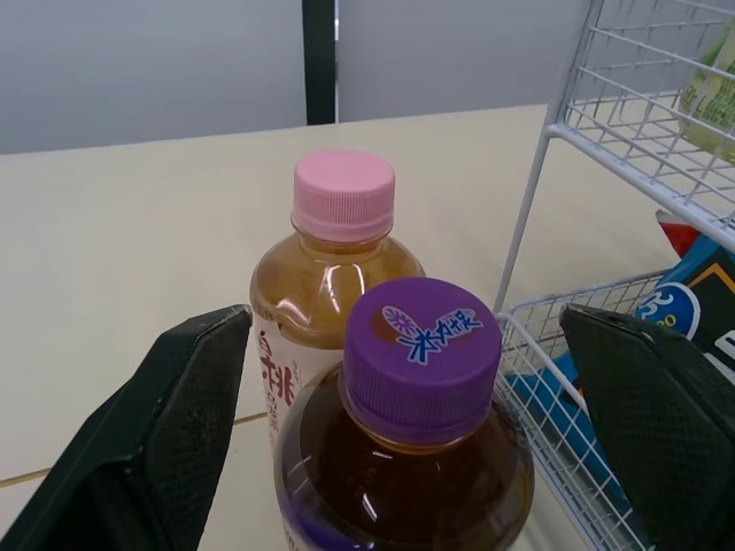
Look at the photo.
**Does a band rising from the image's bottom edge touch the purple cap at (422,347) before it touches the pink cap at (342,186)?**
Yes.

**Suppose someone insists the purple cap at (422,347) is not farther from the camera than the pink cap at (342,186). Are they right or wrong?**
Right.

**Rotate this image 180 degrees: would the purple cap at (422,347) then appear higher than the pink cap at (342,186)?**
Yes.

